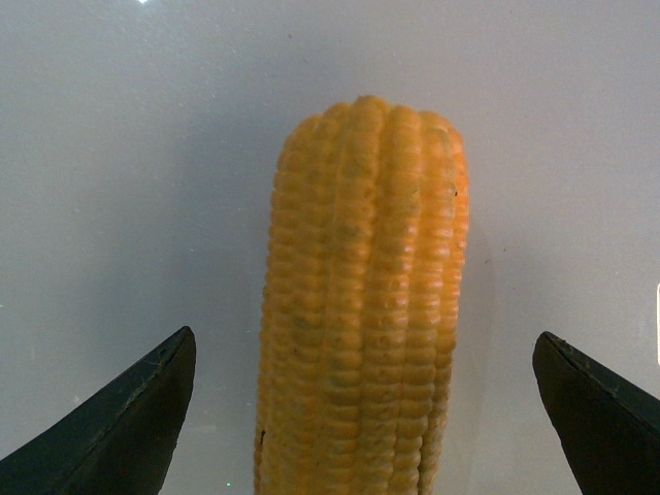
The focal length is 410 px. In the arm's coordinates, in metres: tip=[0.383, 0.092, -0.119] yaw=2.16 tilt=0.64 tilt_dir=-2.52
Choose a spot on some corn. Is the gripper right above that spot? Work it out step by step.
Corn: pixel (361, 237)
Spot straight below the gripper: (362, 344)
Error right in the image ≈ -0.001 m
Error up in the image ≈ 0.024 m
Image right, in the arm's axes = (cos(yaw), sin(yaw)) = (cos(2.16), sin(2.16)) = (-0.556, 0.831)
Image up, in the arm's axes = (-sin(yaw), cos(yaw)) = (-0.831, -0.556)
Move = error right * image right + error up * image up = -0.001 * (-0.556, 0.831) + 0.024 * (-0.831, -0.556) = (-0.019, -0.014) m
Goal = tip + move = (0.383, 0.092) + (-0.019, -0.014) = (0.364, 0.078) m
Length of the move = sqrt((-0.019)^2 + (-0.014)^2) = 0.024 m
Lined up (within 0.02 m)? 0.024 >= 0.02, so no
